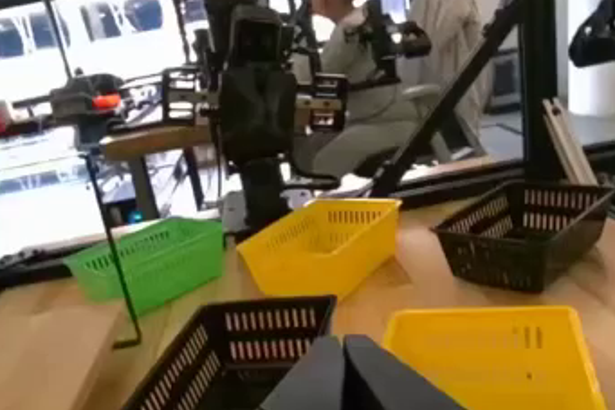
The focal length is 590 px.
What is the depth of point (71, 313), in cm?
53.4
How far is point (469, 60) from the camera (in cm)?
73.8
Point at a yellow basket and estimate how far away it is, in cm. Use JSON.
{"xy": [321, 266], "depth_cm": 54.9}
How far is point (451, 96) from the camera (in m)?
0.744
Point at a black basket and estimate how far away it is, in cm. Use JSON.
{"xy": [240, 344], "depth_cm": 46.8}
